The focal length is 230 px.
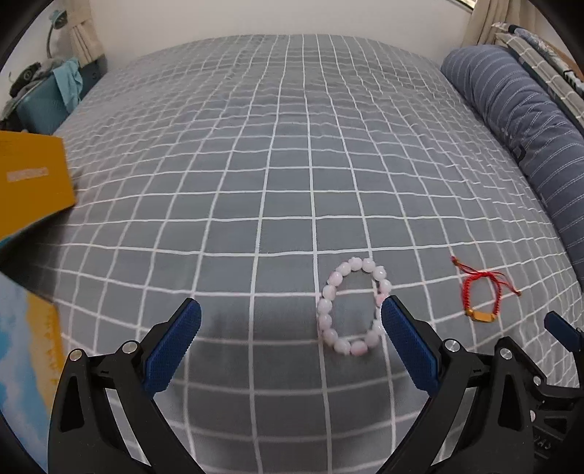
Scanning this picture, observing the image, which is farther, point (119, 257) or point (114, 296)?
point (119, 257)

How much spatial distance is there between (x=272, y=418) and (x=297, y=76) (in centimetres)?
60.1

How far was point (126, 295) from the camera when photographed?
15.9cm

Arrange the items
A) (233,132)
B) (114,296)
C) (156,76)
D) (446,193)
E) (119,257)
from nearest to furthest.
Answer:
(114,296), (119,257), (446,193), (233,132), (156,76)

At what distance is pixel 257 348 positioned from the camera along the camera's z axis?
0.146 m

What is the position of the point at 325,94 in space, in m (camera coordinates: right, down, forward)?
(0.072, -0.295, 0.384)

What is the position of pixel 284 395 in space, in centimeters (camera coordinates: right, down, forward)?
(-0.4, 10.7, 12.7)

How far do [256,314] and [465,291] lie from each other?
0.636ft

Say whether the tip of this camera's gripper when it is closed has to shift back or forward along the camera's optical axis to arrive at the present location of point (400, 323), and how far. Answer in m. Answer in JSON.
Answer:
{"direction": "back", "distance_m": 0.043}

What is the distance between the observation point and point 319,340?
14.9 centimetres

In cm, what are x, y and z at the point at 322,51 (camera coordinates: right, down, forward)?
(10.0, -58.8, 51.4)

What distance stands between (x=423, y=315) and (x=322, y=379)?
0.099m

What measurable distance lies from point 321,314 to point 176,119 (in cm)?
40.8

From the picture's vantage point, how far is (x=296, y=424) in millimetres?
114

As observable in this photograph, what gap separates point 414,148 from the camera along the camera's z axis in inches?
11.73

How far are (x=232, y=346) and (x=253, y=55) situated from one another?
734mm

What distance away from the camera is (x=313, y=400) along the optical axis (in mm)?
124

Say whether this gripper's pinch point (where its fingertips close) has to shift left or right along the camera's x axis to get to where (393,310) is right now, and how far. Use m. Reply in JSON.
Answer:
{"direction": "right", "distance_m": 0.050}

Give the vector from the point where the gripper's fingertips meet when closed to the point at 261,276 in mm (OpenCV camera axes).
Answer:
(-23, -5, 48)

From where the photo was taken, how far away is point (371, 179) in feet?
0.813

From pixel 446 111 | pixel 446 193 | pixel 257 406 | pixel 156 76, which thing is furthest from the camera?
pixel 156 76

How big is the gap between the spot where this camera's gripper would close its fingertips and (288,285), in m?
0.043

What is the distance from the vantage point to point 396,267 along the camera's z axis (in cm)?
18.4

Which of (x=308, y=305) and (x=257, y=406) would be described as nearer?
(x=257, y=406)

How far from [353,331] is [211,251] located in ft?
0.444

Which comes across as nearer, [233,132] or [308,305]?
[308,305]

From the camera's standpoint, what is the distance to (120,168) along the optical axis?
0.260 m
